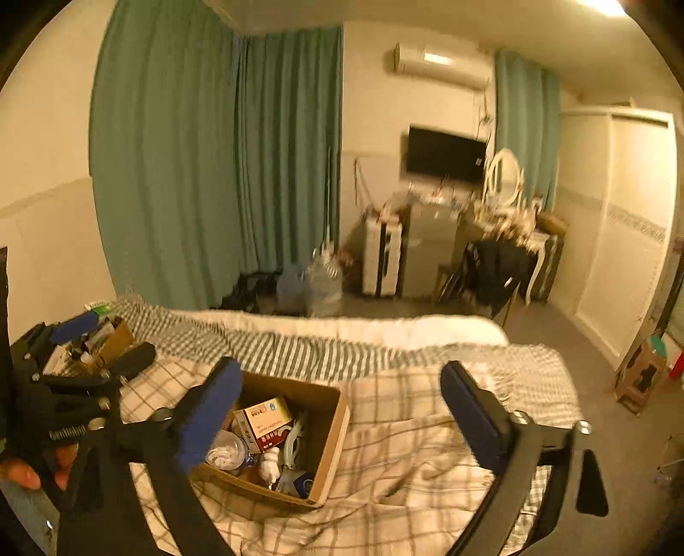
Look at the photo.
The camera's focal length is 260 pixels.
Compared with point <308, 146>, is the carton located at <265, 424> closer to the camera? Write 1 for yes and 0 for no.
1

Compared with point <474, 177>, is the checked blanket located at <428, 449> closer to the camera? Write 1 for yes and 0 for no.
1

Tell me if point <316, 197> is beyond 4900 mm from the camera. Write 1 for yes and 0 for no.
0

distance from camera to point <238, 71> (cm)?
Approximately 163.6 cm.

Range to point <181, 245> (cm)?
About 138.0 cm from the camera.

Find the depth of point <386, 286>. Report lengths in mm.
The camera is 2108 mm from point <386, 286>.

